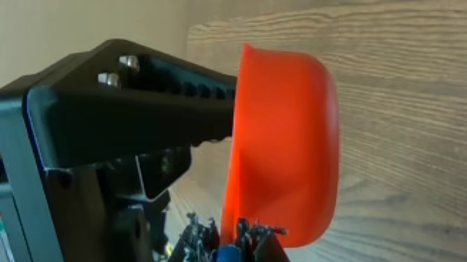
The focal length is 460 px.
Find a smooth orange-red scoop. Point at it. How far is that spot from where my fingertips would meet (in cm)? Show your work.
Where the fingertips would meet: at (243, 251), depth: about 9.5 cm
Smooth orange-red scoop: at (284, 164), depth: about 11.7 cm
Forward = object depth - fingertip depth = 11.7 - 9.5 = 2.2 cm
Right of the fingertips: about 1.0 cm
Down from the fingertips: about -1.4 cm
Total distance = sqrt(forward^2 + right^2 + down^2) = sqrt(2.2^2 + 1.0^2 + (-1.4)^2) = 2.8 cm
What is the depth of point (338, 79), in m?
0.46
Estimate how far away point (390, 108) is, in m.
0.39
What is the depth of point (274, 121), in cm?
11.9
